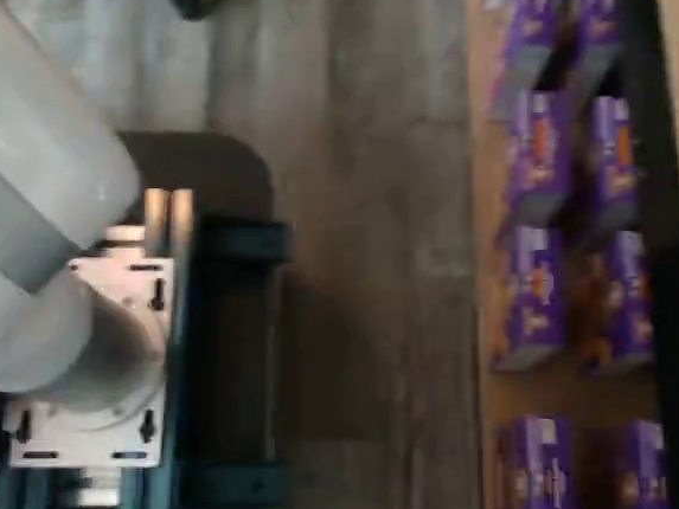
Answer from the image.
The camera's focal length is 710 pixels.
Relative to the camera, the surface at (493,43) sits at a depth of 107 centimetres.
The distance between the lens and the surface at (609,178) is 84 centimetres.
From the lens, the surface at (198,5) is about 125 centimetres away.
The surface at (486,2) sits 113 centimetres from the camera.
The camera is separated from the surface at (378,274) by 110 centimetres.
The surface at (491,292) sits 98 centimetres from the camera.
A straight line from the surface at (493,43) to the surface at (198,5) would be 52 centimetres long.
